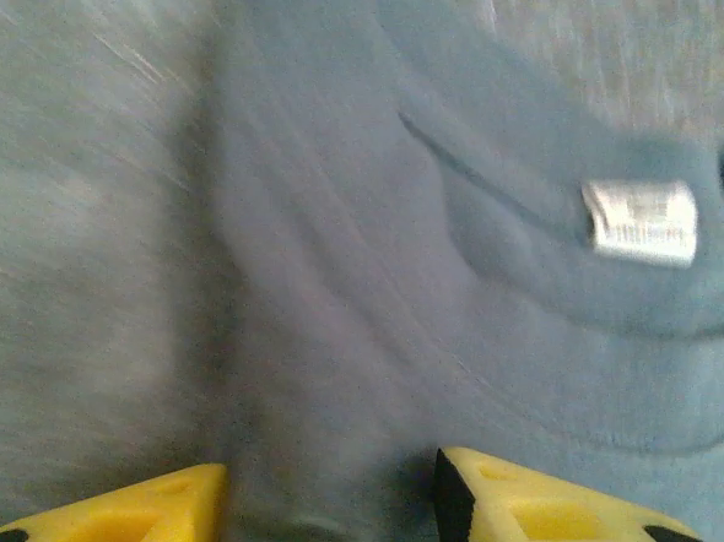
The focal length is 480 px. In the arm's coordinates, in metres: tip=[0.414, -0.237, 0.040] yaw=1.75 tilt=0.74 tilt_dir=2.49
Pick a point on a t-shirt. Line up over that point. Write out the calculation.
T-shirt: at (433, 303)
Where the gripper would land: (281, 447)
Offset right in the picture ≈ 0.053 m
Offset up in the picture ≈ 0.032 m
Picture right, in the arm's axes = (cos(yaw), sin(yaw)) = (cos(1.75), sin(1.75)) = (-0.178, 0.984)
Picture up, in the arm's axes = (-sin(yaw), cos(yaw)) = (-0.984, -0.178)
Move = offset right × picture right + offset up × picture up = 0.053 × (-0.178, 0.984) + 0.032 × (-0.984, -0.178) = (-0.041, 0.046) m
Goal = tip + move = (0.414, -0.237) + (-0.041, 0.046) = (0.373, -0.191) m
Length of the move = √((-0.041)² + 0.046²) = 0.062 m
Lined up before the move (within 0.02 m)? 0.062 ≥ 0.02, so no
